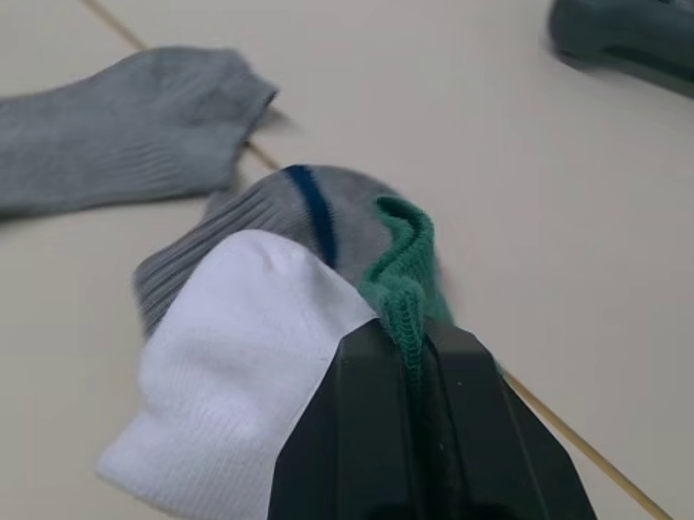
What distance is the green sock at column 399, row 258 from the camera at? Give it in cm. About 10.9 cm
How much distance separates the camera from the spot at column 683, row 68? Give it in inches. About 12.1 in
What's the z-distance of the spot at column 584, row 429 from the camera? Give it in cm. About 17.7 cm
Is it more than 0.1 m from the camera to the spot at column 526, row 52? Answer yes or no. Yes
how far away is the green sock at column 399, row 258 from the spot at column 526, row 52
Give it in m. About 0.258 m
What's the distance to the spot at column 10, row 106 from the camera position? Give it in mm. About 240 mm
